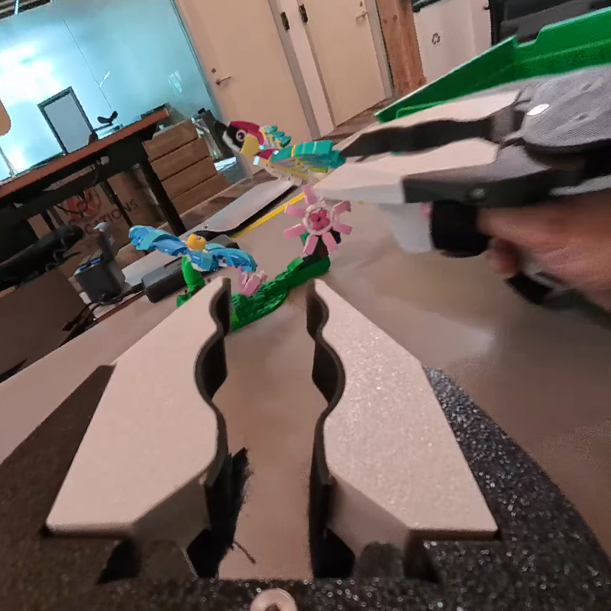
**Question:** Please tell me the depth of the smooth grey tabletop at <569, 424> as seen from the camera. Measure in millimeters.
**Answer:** 201 millimeters

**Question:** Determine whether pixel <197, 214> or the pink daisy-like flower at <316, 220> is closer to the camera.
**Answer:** the pink daisy-like flower at <316, 220>

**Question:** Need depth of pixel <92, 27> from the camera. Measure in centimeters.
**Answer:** 335.5 centimeters

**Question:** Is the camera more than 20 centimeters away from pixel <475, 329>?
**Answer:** yes

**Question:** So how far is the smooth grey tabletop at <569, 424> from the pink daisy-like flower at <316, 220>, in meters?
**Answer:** 0.249 meters

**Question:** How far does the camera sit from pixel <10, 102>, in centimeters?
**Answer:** 311.0 centimeters

